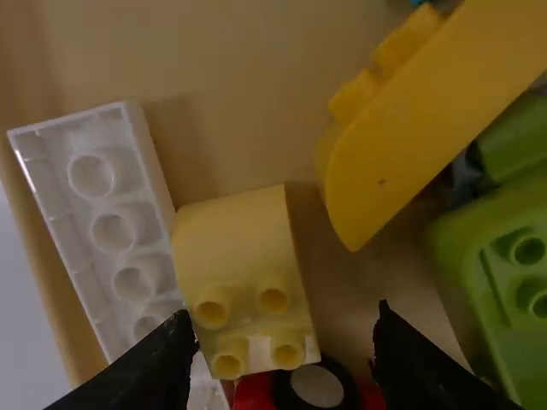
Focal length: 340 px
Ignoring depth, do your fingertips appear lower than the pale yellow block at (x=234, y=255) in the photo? yes
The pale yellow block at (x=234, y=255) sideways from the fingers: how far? 1.2 cm to the left
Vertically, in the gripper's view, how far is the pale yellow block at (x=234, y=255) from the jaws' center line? 2.7 cm up
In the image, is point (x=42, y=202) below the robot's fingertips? no
